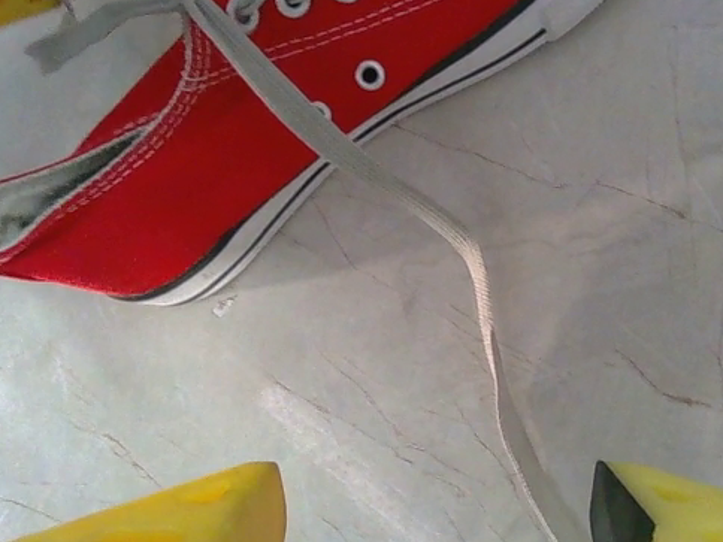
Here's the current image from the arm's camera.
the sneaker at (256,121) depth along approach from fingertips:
9.8 centimeters
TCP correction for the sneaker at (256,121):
5.1 centimeters left / 3.8 centimeters up
